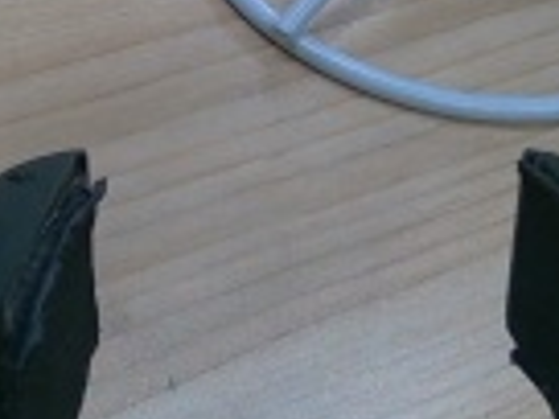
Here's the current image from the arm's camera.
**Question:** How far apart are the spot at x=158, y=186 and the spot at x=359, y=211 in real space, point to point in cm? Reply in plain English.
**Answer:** Straight-line distance, the spot at x=158, y=186 to the spot at x=359, y=211: 4.0 centimeters.

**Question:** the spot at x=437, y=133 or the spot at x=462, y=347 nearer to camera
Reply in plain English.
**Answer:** Comparing the spot at x=437, y=133 and the spot at x=462, y=347, the smaller distance from the camera belongs to the spot at x=462, y=347.

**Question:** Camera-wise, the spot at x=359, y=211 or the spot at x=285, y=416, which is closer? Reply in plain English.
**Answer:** Measured from the camera, the closer of the spot at x=359, y=211 and the spot at x=285, y=416 is the spot at x=285, y=416.

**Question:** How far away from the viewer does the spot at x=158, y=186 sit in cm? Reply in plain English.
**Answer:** The camera depth at the spot at x=158, y=186 is 17.3 centimeters.

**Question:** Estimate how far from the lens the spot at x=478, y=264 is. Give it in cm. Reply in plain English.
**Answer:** The spot at x=478, y=264 appears at a camera distance of 17.4 centimeters.

